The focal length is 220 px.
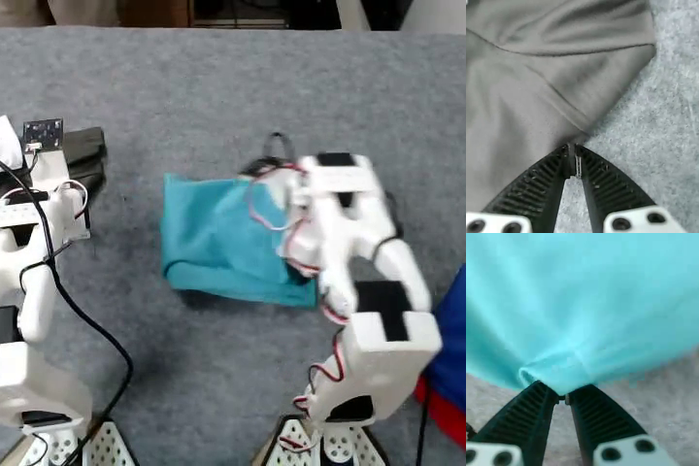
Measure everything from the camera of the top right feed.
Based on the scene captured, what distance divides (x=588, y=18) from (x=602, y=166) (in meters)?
0.086

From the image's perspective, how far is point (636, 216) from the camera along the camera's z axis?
0.277 ft

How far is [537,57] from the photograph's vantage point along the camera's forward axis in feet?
0.449

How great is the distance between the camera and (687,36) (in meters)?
0.120

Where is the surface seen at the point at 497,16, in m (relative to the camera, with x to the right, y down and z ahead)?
(-0.048, -0.057, 0.125)

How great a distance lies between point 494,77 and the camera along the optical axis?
0.458 ft

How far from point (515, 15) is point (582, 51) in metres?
0.044

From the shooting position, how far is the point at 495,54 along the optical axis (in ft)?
0.453

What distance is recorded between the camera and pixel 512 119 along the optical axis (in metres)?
0.141

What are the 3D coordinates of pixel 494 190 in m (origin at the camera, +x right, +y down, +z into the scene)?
(-0.056, 0.047, 0.143)

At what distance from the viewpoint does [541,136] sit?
14.1 cm

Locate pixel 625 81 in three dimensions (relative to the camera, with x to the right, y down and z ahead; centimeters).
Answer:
(2.4, -2.0, 12.3)

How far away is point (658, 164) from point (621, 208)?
0.150ft

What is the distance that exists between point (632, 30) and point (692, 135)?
0.068 meters

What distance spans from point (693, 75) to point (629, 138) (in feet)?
0.161

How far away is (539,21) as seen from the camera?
13.3 centimetres

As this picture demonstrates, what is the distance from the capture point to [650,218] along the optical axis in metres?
0.086

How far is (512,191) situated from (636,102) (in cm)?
7.8
